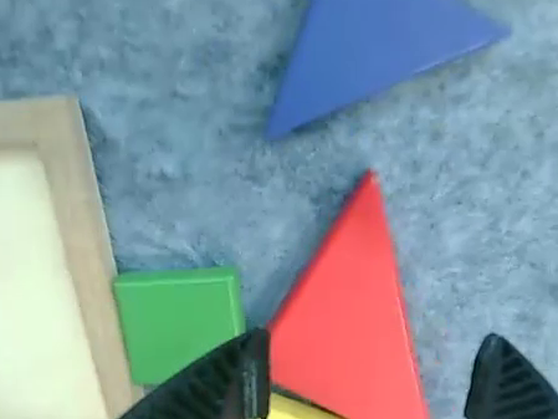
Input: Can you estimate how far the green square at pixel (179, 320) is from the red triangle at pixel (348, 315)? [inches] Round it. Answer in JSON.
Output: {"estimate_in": 2}
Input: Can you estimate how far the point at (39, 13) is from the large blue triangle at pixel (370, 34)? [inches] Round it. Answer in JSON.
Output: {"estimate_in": 3}
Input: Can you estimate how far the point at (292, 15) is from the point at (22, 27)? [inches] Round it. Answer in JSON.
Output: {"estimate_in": 3}
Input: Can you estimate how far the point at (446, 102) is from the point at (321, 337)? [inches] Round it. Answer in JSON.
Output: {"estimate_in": 3}
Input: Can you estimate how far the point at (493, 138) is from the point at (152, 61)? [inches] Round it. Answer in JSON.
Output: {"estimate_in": 4}
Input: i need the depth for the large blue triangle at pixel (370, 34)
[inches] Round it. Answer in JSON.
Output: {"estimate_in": 5}
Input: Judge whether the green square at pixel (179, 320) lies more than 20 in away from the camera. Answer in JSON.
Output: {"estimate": false}
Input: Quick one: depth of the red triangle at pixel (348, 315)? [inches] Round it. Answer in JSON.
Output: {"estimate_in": 6}
